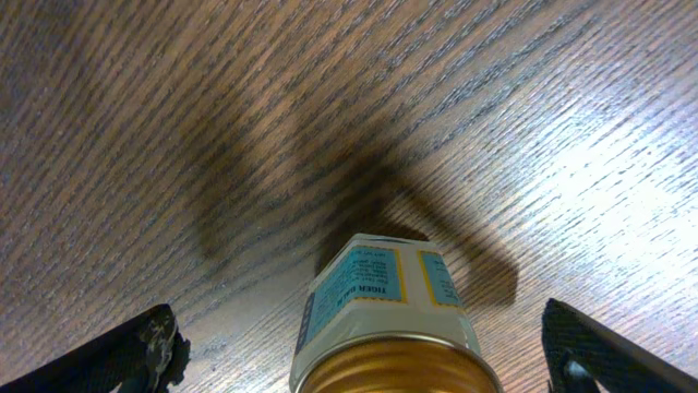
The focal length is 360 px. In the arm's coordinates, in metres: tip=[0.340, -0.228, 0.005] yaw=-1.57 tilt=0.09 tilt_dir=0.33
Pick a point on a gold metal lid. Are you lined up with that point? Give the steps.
Gold metal lid: at (394, 364)
Where the gripper would land: (346, 294)
Error right in the image ≈ 0.009 m
Error up in the image ≈ 0.020 m, ignoring height (the point only appears below the landing spot because of the viewpoint)
Image right, in the arm's axes = (cos(yaw), sin(yaw)) = (cos(-1.57), sin(-1.57)) = (0.001, -1.000)
Image up, in the arm's axes = (-sin(yaw), cos(yaw)) = (1.000, 0.001)
Move = error right × image right + error up × image up = 0.009 × (0.001, -1.000) + 0.020 × (1.000, 0.001) = (0.020, -0.009) m
Target = tip + move = (0.340, -0.228) + (0.020, -0.009) = (0.360, -0.237) m
Length of the move = √(0.020² + (-0.009)²) = 0.022 m
Lined up (within 0.02 m)? 0.022 ≥ 0.02, so no
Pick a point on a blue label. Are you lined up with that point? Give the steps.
Blue label: at (440, 283)
Where the gripper would land: (346, 294)
Error right in the image ≈ 0.021 m
Error up in the image ≈ 0.019 m
Image right, in the arm's axes = (cos(yaw), sin(yaw)) = (cos(-1.57), sin(-1.57)) = (0.001, -1.000)
Image up, in the arm's axes = (-sin(yaw), cos(yaw)) = (1.000, 0.001)
Move = error right × image right + error up × image up = 0.021 × (0.001, -1.000) + 0.019 × (1.000, 0.001) = (0.019, -0.021) m
Target = tip + move = (0.340, -0.228) + (0.019, -0.021) = (0.359, -0.249) m
Length of the move = √(0.019² + (-0.021)²) = 0.028 m
Lined up (within 0.02 m)? 0.028 ≥ 0.02, so no
